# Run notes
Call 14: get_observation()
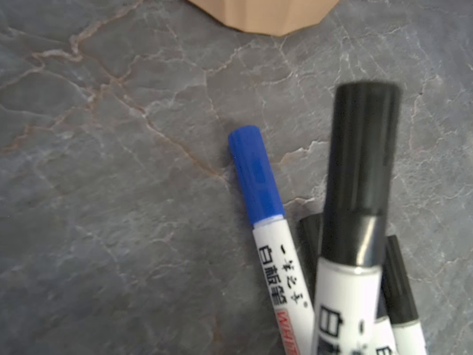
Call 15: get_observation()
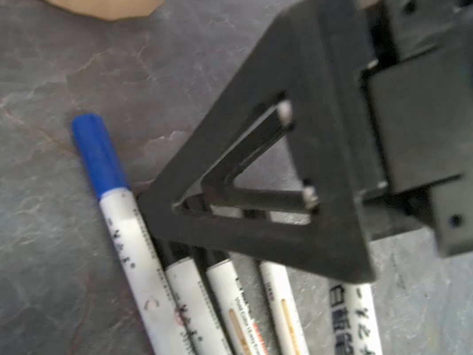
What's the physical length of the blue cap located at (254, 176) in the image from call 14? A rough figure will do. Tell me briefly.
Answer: Around 3cm long.
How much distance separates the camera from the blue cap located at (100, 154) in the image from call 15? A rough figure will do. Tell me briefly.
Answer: Depth: 13cm.
